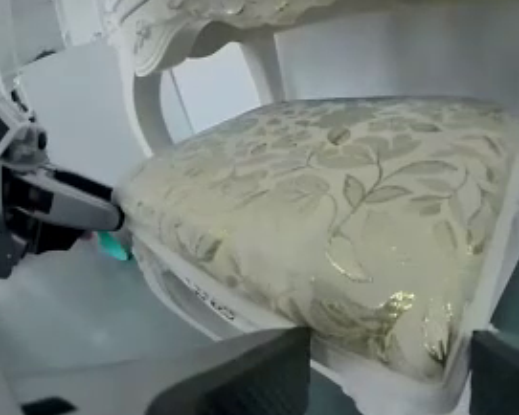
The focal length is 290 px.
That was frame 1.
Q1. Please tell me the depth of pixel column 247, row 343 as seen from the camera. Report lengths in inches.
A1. 3.4

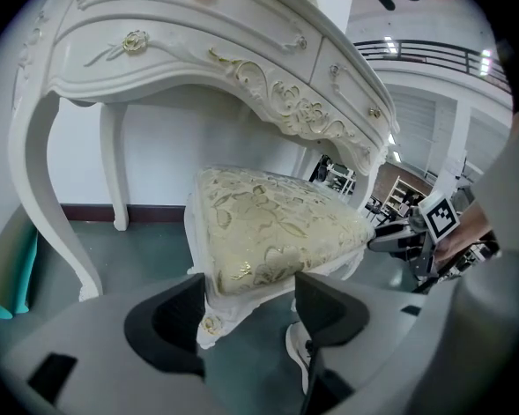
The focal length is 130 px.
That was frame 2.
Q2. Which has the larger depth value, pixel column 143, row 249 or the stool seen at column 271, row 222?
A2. pixel column 143, row 249

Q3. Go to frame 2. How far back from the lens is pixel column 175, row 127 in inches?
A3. 15.8

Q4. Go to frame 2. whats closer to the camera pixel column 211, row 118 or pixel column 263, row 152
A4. pixel column 211, row 118

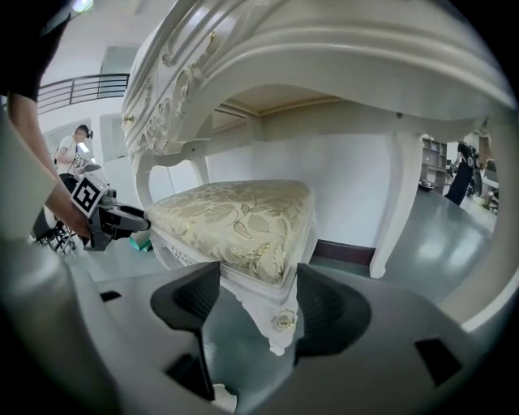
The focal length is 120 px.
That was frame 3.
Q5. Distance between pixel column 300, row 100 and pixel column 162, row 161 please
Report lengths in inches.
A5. 23.3

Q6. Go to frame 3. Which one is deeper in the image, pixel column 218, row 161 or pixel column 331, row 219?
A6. pixel column 218, row 161

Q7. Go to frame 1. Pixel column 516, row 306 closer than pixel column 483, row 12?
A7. No.

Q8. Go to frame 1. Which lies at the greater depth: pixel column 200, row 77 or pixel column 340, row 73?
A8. pixel column 200, row 77

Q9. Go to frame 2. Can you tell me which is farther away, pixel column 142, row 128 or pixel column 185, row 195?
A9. pixel column 185, row 195

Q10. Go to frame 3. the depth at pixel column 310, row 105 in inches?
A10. 12.4

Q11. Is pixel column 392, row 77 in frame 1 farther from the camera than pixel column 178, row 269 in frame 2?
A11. Yes.

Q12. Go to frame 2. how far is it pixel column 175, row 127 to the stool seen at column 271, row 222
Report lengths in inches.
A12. 21.1

